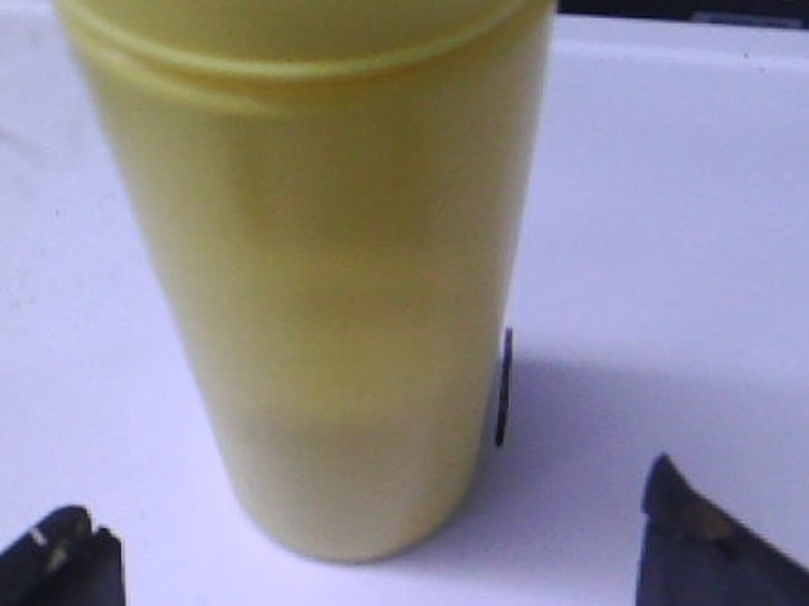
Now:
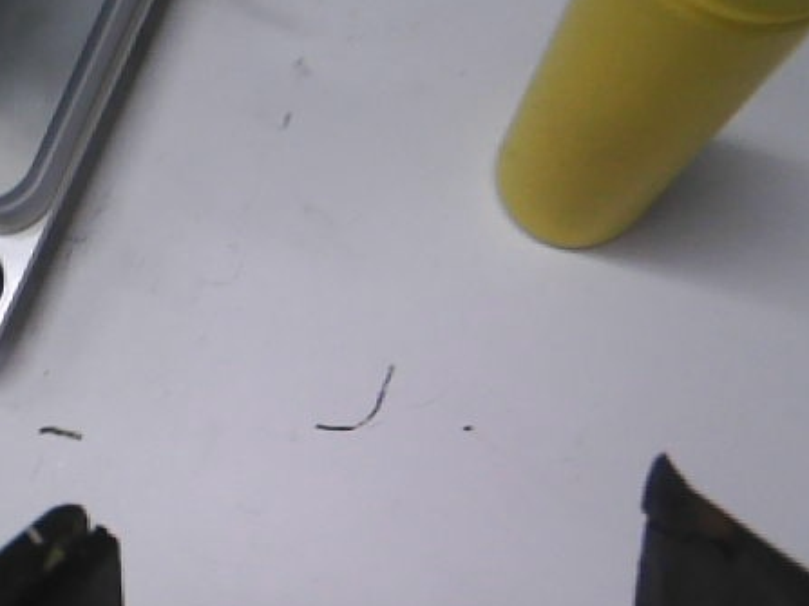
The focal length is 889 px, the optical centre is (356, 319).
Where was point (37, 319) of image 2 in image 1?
out of view
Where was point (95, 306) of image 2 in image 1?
out of view
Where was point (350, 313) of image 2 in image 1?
out of view
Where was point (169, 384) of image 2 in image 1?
out of view
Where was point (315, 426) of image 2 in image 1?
out of view
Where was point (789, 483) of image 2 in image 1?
out of view
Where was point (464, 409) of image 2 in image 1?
out of view
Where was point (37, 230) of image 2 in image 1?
out of view
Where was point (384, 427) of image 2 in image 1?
out of view
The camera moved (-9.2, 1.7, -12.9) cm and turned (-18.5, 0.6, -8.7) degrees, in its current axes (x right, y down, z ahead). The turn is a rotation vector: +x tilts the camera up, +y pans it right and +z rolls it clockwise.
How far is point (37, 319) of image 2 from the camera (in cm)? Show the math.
Match in image 1: out of view, so can't triangulate
Depth ≈ 32.9 cm
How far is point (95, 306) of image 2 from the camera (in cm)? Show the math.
Match in image 1: out of view, so can't triangulate
Depth ≈ 33.2 cm
